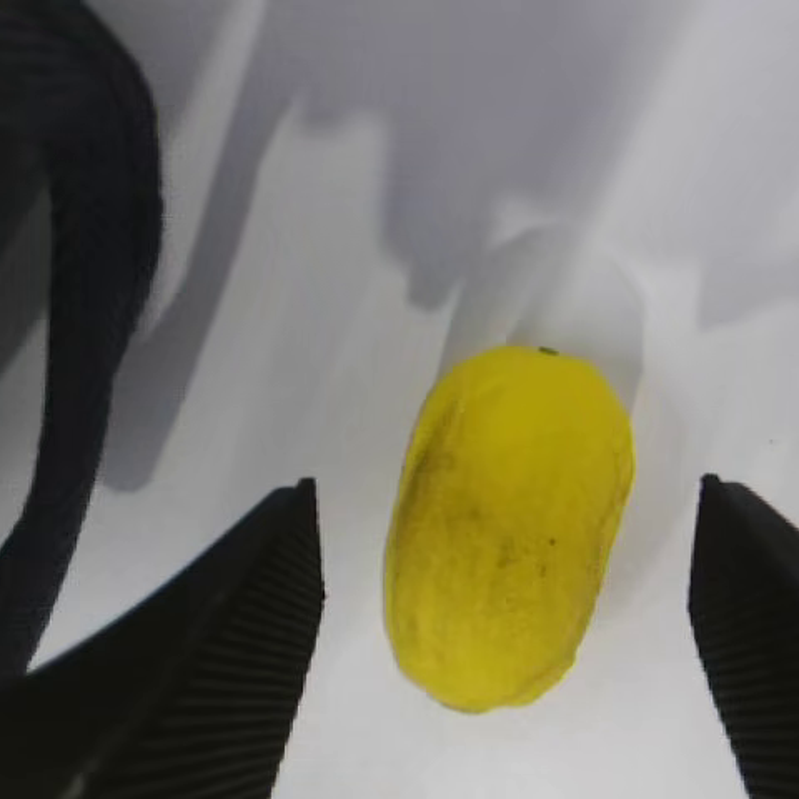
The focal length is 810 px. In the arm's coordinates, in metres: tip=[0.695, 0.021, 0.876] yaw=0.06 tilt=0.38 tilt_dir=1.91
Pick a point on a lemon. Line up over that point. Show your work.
Lemon: pixel (510, 526)
Where the gripper would land: (511, 511)
Error right in the image ≈ 0.000 m
Error up in the image ≈ -0.002 m
Image right, in the arm's axes = (cos(yaw), sin(yaw)) = (cos(0.06), sin(0.06)) = (0.998, 0.060)
Image up, in the arm's axes = (-sin(yaw), cos(yaw)) = (-0.060, 0.998)
Move = error right × image right + error up × image up = 0.000 × (0.998, 0.060) + (-0.002) × (-0.060, 0.998) = (0.000, -0.002) m
Target = tip + move = (0.695, 0.021) + (0.000, -0.002) = (0.695, 0.019) m
Length of the move = √(0.000² + (-0.002)²) = 0.002 m
Lined up to begin with (within 0.02 m)? 0.002 < 0.02, so yes
